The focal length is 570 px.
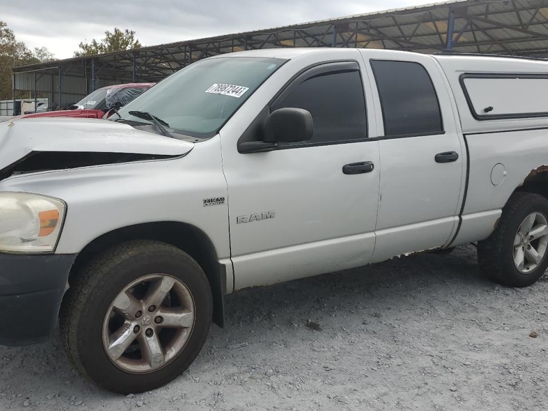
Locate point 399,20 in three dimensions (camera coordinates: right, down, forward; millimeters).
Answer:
(4138, -6111, 19474)

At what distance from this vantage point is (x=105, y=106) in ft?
34.3

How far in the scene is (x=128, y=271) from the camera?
282 cm

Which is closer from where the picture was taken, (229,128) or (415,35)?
(229,128)

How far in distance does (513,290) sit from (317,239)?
227 cm

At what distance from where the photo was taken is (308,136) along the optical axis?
3196 mm

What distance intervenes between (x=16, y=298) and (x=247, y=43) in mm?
21743

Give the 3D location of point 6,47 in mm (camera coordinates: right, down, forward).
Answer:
(-32684, -19251, 69250)

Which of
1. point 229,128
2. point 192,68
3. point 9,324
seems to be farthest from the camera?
point 192,68

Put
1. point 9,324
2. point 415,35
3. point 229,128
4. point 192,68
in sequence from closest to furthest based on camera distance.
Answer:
point 9,324 → point 229,128 → point 192,68 → point 415,35

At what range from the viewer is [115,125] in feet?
11.2

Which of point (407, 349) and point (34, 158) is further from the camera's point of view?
point (407, 349)

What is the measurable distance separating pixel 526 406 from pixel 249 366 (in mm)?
1529

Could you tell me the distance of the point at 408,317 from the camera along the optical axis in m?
4.25

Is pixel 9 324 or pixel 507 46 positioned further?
pixel 507 46

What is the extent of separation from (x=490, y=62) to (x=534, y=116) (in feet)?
1.95

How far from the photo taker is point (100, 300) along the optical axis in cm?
276

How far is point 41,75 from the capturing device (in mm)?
43709

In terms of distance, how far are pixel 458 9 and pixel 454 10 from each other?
0.14 m

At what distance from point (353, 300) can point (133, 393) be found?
2.10 meters

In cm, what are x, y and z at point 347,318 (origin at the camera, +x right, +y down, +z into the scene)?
(53, 83, 417)

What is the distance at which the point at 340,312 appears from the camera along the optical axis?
14.0ft

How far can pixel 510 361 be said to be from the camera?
11.8 ft
